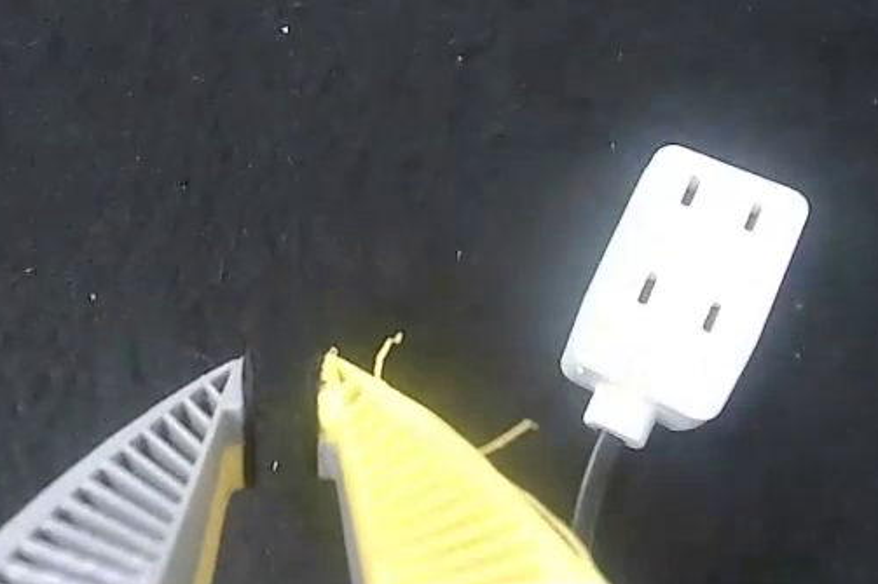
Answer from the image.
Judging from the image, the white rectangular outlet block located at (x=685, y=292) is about 6 cm long.
